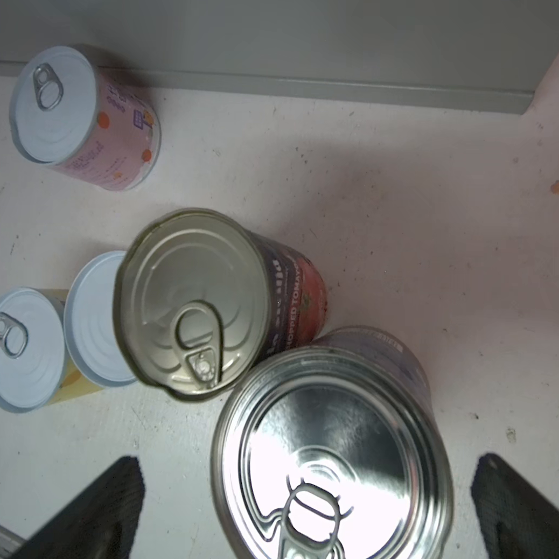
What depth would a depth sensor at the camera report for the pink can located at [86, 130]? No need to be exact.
around 0.23 metres
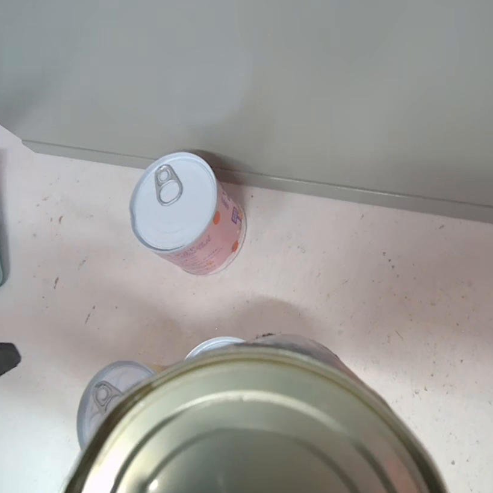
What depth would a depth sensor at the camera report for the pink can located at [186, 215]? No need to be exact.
around 0.30 metres
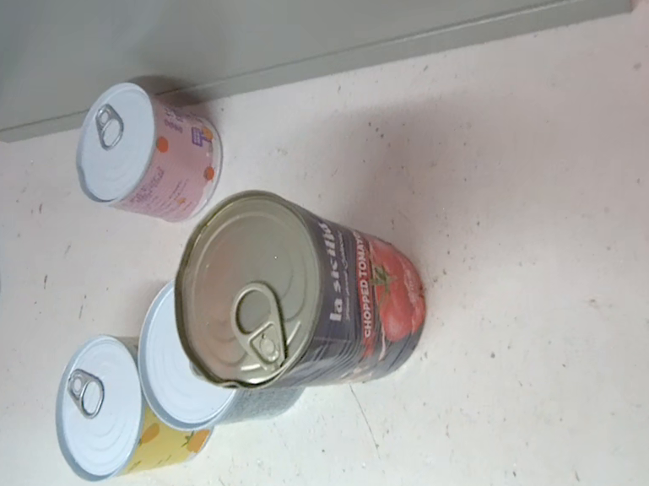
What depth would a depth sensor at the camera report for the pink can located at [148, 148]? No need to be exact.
around 0.34 metres
